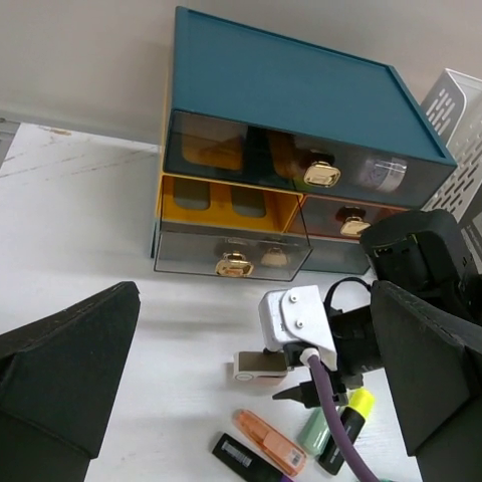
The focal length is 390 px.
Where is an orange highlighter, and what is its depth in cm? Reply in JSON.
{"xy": [289, 457], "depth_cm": 40.5}
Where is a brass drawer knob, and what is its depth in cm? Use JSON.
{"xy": [234, 265], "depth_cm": 40.1}
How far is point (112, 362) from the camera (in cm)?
12.7
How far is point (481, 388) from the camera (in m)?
0.074
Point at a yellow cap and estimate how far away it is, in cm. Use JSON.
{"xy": [363, 401], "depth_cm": 46.9}
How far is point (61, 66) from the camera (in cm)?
58.6
